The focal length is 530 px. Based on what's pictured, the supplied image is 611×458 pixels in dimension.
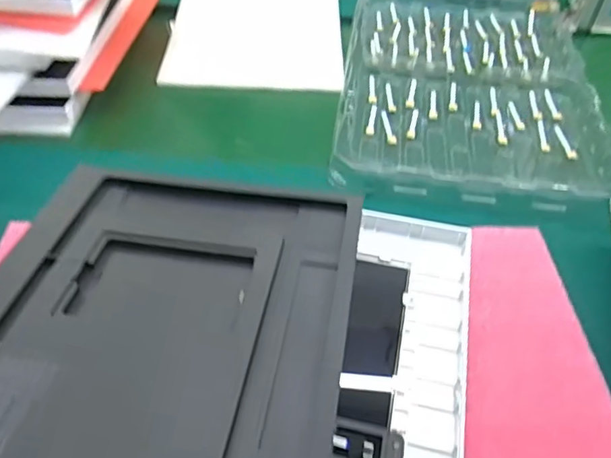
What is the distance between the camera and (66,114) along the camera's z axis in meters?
0.616

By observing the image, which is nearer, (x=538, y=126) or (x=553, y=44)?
(x=538, y=126)

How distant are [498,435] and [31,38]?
589mm

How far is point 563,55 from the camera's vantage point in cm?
75.4

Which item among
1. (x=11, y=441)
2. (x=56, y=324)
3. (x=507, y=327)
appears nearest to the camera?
(x=11, y=441)

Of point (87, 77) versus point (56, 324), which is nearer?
point (56, 324)

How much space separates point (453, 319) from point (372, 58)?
0.459 metres

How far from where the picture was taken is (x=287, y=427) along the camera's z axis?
28.8 cm

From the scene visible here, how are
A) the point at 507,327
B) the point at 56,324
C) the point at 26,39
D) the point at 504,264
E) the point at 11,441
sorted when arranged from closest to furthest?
the point at 11,441 → the point at 56,324 → the point at 507,327 → the point at 504,264 → the point at 26,39

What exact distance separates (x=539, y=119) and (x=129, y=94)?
0.513 meters

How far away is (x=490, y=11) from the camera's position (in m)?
0.864

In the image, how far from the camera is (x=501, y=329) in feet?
1.385

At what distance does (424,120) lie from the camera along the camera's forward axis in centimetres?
65.7

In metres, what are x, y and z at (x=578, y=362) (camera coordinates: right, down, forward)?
(0.204, 0.100, 0.402)

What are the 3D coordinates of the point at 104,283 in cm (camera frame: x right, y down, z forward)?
(-14.0, 3.8, 36.4)

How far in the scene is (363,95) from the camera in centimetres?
68.0

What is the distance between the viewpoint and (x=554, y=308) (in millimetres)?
432

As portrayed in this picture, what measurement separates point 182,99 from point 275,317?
1.416 ft

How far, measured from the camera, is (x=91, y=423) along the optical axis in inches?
11.34

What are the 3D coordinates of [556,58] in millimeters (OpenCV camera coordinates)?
(350, -237, 767)

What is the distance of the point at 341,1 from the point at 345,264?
2.068 feet

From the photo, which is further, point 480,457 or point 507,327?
point 507,327

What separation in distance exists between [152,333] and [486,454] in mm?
236
